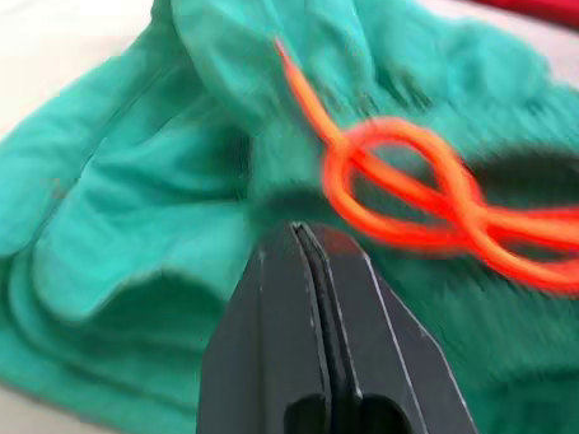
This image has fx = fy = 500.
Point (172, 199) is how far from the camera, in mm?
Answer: About 149 millimetres from the camera.
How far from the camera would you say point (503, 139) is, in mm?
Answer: Point (503, 139) sits about 112 millimetres away.
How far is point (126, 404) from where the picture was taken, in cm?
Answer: It's roughly 11.9 centimetres from the lens.
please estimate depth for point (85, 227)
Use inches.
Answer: Looks like 5.2 inches.
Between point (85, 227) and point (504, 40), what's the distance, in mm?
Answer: They're about 141 millimetres apart.
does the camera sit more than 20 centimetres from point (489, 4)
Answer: Yes.
